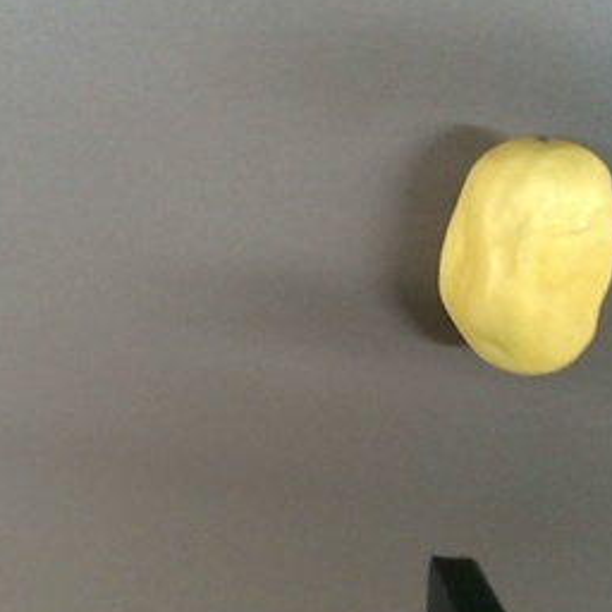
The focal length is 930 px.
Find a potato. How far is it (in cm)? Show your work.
Position in the image: (529, 256)
Edge pixels: (493, 367), (565, 142)
Size in the image = √((565 - 493)² + (367 - 142)²) = 236 px
Physical size ≈ 8.0 cm
Distance from the camera = focal length · physical size / size in the image = 930 · 8.0 / 236 = 31.5 cm
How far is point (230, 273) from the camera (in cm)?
35.2
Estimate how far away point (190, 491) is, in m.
0.378
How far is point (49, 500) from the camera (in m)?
0.381
